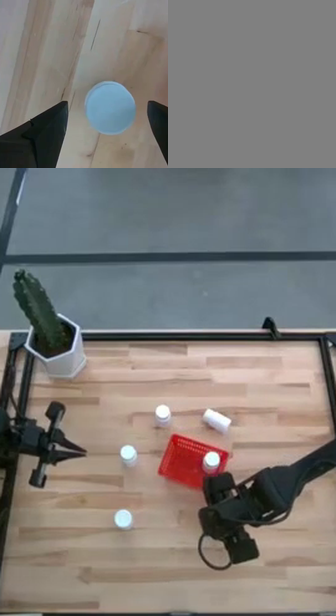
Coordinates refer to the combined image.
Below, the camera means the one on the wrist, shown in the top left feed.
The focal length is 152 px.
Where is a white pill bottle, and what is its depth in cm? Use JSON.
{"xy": [110, 107], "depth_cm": 10.5}
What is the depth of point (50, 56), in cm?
17.6
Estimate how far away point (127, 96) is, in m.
0.105
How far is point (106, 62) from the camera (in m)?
0.175
